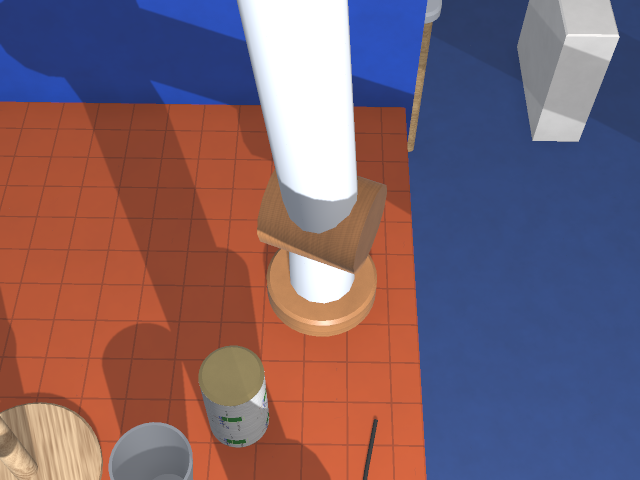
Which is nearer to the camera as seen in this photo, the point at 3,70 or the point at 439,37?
the point at 3,70

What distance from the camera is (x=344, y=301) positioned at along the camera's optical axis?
1006mm

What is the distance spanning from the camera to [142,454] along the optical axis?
87.4 centimetres

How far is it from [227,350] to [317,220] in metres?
0.162

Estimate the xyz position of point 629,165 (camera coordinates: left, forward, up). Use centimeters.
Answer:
(-79.2, 220.4, 19.1)

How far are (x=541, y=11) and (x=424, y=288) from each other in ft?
2.544

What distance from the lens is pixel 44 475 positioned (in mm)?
910

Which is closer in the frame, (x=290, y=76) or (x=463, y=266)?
(x=290, y=76)

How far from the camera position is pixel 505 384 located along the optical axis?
1863 millimetres

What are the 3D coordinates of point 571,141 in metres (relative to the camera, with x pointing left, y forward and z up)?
(-0.656, 2.248, 0.257)

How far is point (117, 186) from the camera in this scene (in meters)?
1.142

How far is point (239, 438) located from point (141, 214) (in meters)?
0.348

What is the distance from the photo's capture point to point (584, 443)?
70.46 inches

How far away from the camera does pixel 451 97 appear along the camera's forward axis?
2.332 m

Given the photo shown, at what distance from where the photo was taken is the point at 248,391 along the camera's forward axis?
0.848 m

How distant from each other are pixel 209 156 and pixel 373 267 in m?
0.294

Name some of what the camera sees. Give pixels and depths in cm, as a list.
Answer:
- can (235, 395): 84.6 cm

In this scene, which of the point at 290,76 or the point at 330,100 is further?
the point at 330,100
